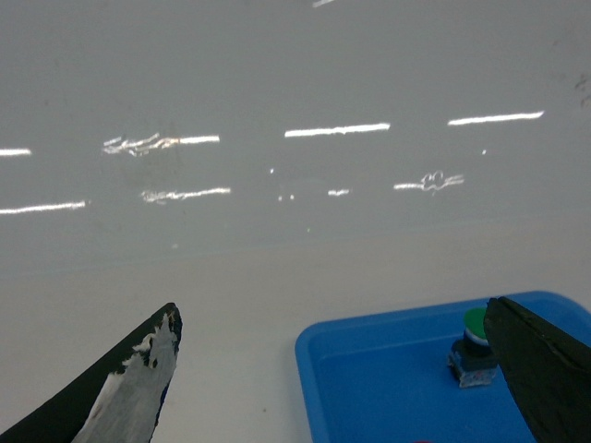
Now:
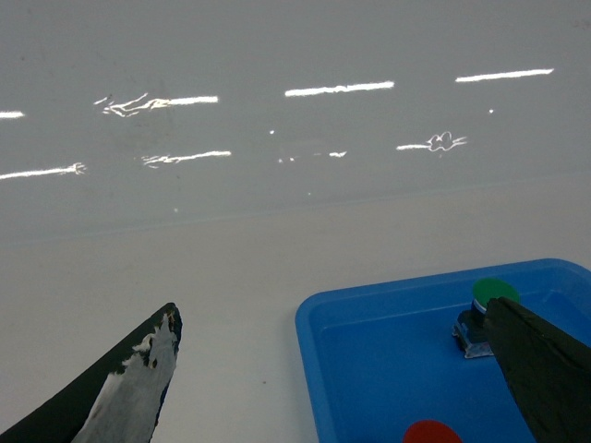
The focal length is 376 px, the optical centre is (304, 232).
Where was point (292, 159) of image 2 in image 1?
[291, 196]
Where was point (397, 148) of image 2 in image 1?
[392, 186]
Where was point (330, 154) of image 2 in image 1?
[328, 192]
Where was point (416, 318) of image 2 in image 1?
[412, 349]
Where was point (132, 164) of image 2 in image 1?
[141, 200]
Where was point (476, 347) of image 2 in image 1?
[469, 376]
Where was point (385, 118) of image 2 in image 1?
[380, 158]
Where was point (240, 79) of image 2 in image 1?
[245, 122]
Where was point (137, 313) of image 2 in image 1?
hidden
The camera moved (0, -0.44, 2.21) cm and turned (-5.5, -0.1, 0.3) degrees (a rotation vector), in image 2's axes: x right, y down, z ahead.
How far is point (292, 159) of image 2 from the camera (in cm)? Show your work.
Same point in image 1: (291, 196)
Lens distortion: small
With the camera's turn undone = (291, 196) rotated by (5.5, 0.1, -0.3) degrees = (291, 159)
Shift in x = 291 - 292 = -1 px, too small to triangulate
Depth ≈ 55.6 cm
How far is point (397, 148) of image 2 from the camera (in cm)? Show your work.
Same point in image 1: (392, 186)
Lens distortion: small
With the camera's turn undone = (392, 186) rotated by (5.5, 0.1, -0.3) degrees = (394, 148)
Shift in x = 394 - 397 = -3 px, too small to triangulate
Depth ≈ 57.9 cm
